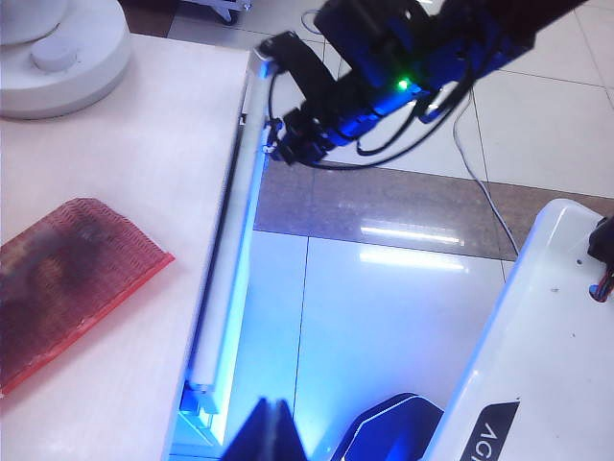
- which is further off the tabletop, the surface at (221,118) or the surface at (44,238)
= surface at (44,238)
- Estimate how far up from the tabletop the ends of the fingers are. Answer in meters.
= 0.301
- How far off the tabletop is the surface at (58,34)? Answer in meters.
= 0.043
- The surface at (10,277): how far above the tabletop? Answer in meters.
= 0.028
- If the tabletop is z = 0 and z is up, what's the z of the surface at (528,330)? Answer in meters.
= 0.000
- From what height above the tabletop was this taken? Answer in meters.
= 0.402
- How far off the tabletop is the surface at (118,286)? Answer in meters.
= 0.024
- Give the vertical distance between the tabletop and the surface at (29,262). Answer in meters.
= 0.029
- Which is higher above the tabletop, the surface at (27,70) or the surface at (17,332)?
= surface at (27,70)
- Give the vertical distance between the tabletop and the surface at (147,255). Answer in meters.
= 0.026
